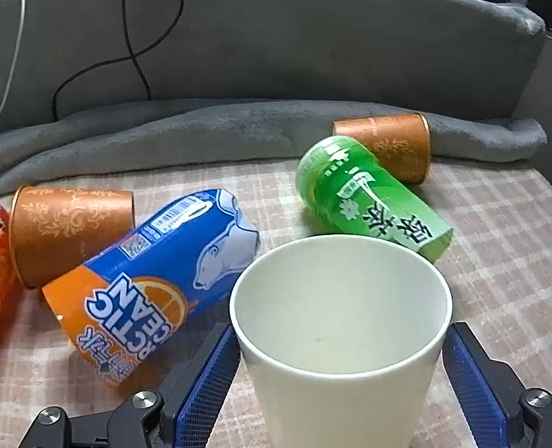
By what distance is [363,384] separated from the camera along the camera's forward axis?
0.278ft

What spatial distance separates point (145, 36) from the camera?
0.914 ft

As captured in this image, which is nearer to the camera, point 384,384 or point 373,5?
point 384,384

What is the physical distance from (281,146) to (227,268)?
0.181 meters

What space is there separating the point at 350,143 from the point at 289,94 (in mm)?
131

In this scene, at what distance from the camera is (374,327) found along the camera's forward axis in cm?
14.2

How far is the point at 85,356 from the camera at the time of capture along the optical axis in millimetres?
135

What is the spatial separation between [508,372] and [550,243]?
295mm

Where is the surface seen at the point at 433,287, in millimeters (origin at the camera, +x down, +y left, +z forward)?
(23, -55, 116)

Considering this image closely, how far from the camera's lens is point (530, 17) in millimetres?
319

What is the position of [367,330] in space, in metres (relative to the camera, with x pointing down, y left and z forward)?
(0.046, -0.038, 0.145)

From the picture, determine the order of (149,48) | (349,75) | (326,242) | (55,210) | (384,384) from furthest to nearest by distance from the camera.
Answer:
(349,75)
(149,48)
(55,210)
(326,242)
(384,384)

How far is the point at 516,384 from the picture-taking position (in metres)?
0.069

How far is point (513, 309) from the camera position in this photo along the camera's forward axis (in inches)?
8.62

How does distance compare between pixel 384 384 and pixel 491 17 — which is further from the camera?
pixel 491 17

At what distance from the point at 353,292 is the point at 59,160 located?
0.299 meters

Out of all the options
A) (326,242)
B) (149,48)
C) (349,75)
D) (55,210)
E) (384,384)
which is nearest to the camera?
(384,384)

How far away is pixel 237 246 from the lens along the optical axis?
0.193 metres

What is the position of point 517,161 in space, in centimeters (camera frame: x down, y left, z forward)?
(-8.8, -31.9, 39.3)

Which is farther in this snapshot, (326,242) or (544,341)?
(544,341)

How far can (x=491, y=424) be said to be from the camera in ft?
0.207

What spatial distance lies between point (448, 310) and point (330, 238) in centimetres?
5.5

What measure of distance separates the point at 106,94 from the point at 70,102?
43 mm
